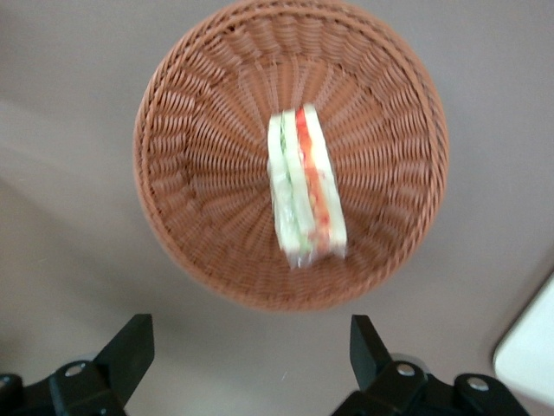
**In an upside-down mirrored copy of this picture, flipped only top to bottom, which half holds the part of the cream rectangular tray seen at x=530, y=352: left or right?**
right

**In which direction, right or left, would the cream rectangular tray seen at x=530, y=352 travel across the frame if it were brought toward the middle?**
left

